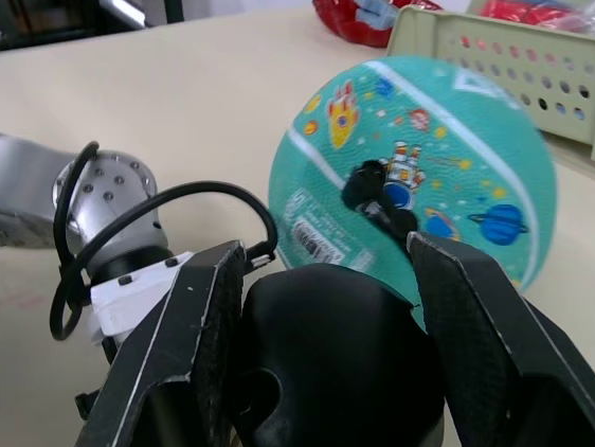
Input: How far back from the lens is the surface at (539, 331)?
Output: 6.2 centimetres from the camera.
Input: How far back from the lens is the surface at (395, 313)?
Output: 8.6 centimetres from the camera.
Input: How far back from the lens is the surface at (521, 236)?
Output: 20.4 centimetres from the camera.
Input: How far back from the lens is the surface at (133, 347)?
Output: 6.1 centimetres from the camera.
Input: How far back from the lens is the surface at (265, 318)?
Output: 8.1 centimetres from the camera.
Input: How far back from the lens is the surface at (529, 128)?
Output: 21.8 centimetres from the camera.
